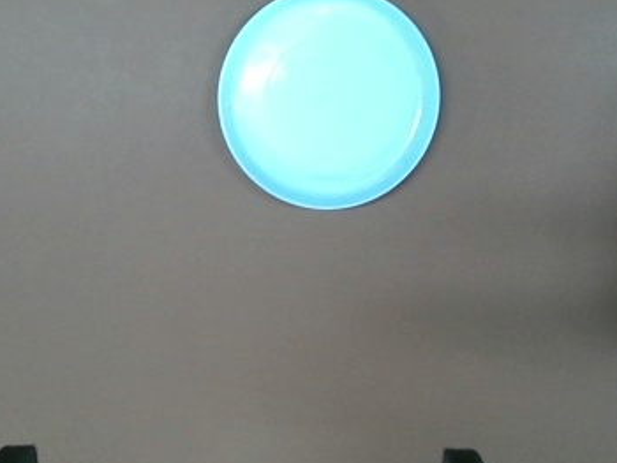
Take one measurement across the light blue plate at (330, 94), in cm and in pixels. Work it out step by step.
Real span: about 18.5 cm
Opposite edges: (219, 97), (439, 97)
Span in the image = 439 - 219 = 220 px
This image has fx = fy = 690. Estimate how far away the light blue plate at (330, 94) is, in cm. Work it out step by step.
Depth = focal length * real span / span in the image = 690 * 18.5 / 220 = 58.0 cm
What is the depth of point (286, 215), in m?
0.611
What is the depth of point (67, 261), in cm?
63.6
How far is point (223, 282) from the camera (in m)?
0.625
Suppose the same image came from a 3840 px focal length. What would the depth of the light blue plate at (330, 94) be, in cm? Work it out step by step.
Depth = focal length * real span / span in the image = 3840 * 18.5 / 220 = 322.9 cm
